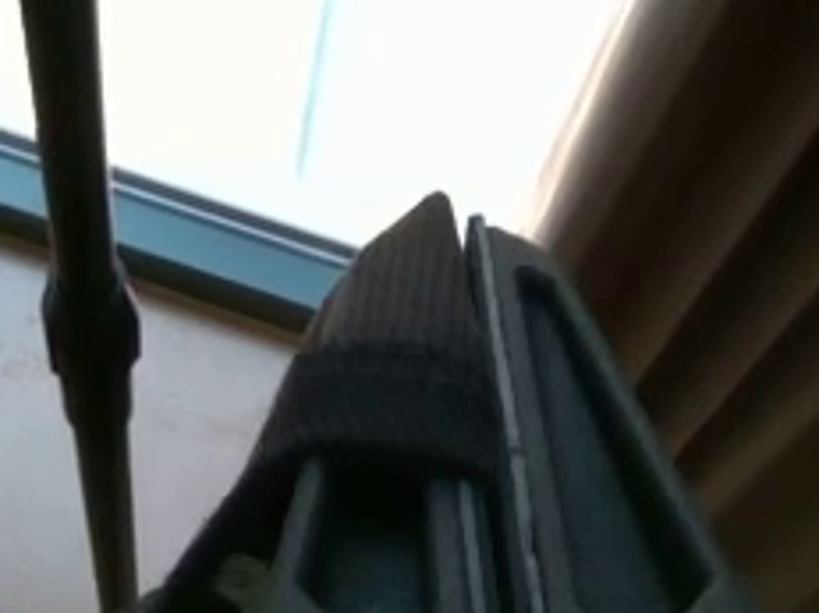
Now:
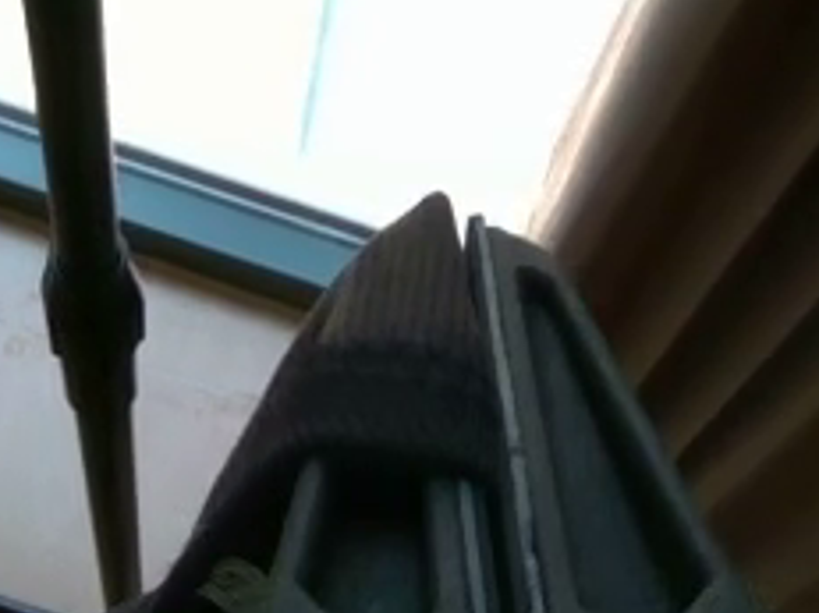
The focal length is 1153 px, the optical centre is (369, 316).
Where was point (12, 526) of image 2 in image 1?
[10, 548]
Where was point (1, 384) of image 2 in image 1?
[0, 407]
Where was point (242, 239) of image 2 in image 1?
[239, 262]
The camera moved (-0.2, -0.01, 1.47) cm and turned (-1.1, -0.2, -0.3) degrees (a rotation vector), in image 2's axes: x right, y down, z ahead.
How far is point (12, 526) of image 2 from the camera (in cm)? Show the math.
Match in image 1: (10, 548)
Lens distortion: small
Without the rotation = (10, 548) rotated by (1.1, 0.2, 0.3) degrees = (15, 523)
Disparity in x = 15 - 12 = 3 px, too small to triangulate
Depth ~ 114.2 cm
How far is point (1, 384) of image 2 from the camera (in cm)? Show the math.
Match in image 1: (0, 407)
Lens distortion: small
Without the rotation = (0, 407) rotated by (1.1, 0.2, 0.3) degrees = (5, 383)
Disparity in x = 5 - 1 = 4 px, too small to triangulate
Depth ~ 121.4 cm
